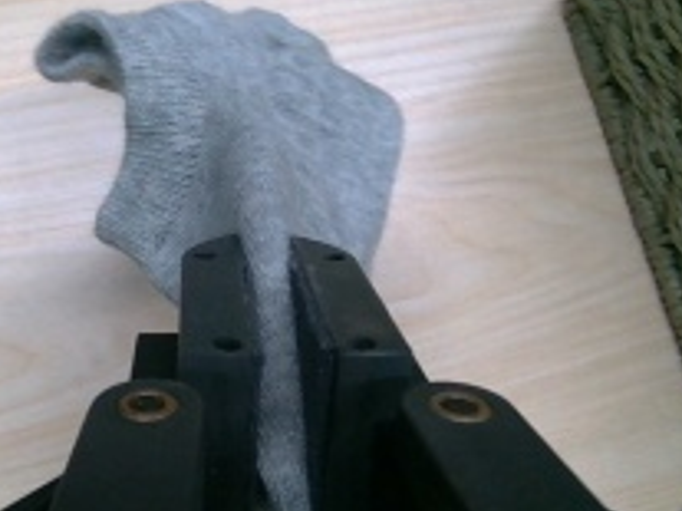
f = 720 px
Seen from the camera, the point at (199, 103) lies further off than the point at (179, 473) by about 75 millimetres.
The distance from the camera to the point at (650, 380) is 222 millimetres.
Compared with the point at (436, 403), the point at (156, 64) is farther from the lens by 58 millimetres.
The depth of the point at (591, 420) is 215 millimetres.
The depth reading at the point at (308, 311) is 95 millimetres.
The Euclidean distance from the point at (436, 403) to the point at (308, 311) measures 24 millimetres.
